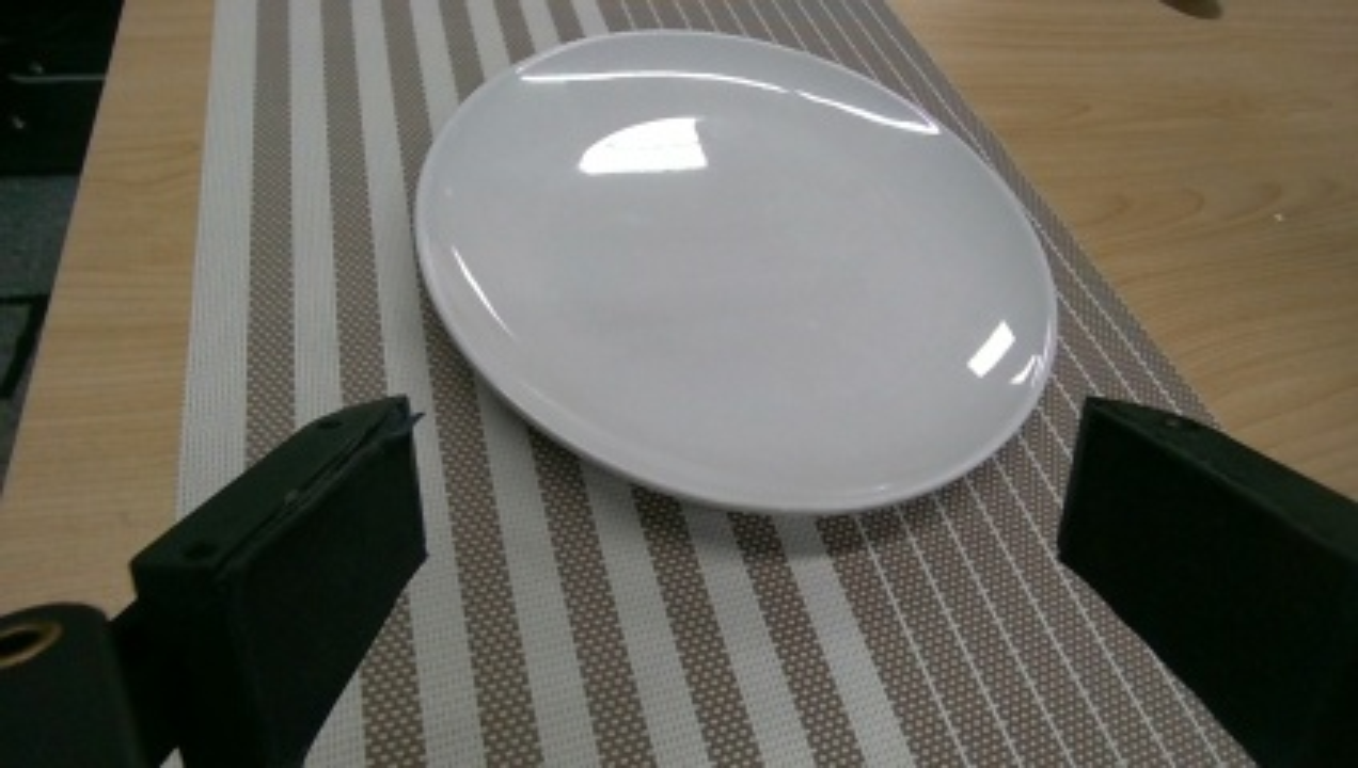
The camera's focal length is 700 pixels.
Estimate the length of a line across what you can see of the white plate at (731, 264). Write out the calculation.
True span ≈ 19.1 cm
Opposite edges: (420, 194), (1051, 352)
Span in the image = sqrt((1051 - 420)^2 + (352 - 194)^2) = 650 px
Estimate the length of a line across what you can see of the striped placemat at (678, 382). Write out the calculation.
True span ≈ 30.2 cm
Opposite edges: (190, 382), (1180, 382)
Span in the image = 1180 - 190 = 990 px
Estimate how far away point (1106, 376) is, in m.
0.232
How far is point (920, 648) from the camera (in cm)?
17.0
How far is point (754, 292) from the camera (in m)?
0.224
